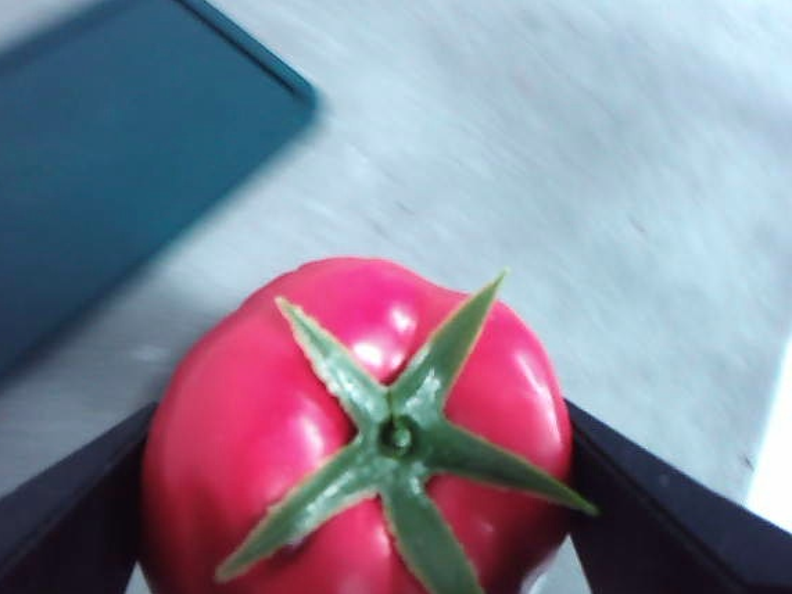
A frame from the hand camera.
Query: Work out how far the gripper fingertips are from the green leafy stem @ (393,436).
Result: 2.3 centimeters.
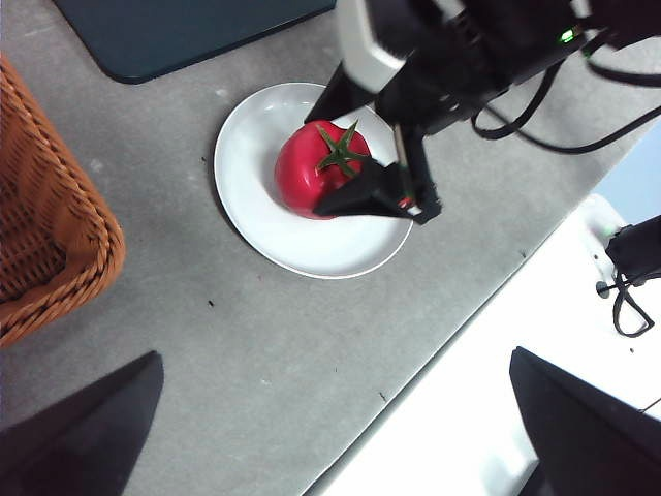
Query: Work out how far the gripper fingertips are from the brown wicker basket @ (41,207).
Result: 28.4 centimeters.
